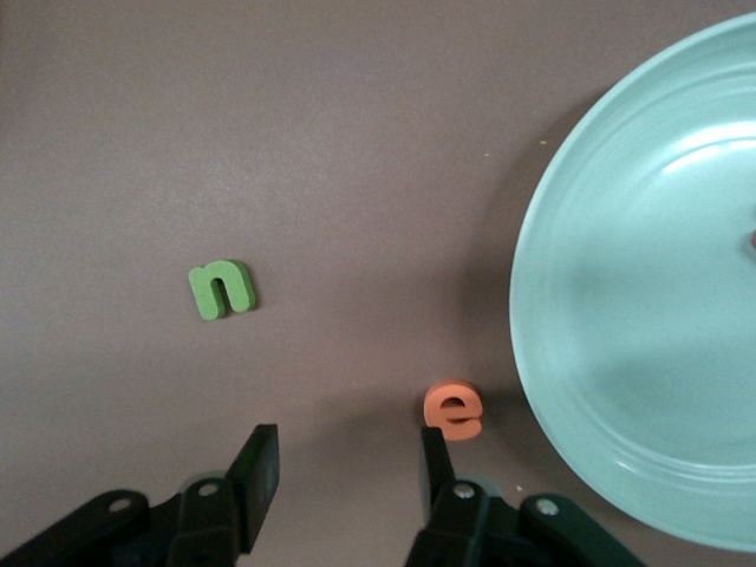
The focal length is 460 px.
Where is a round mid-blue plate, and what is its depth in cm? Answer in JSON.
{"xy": [633, 292], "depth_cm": 18.7}
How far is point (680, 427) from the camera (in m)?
0.19
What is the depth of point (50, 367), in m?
0.21
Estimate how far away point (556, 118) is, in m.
0.19
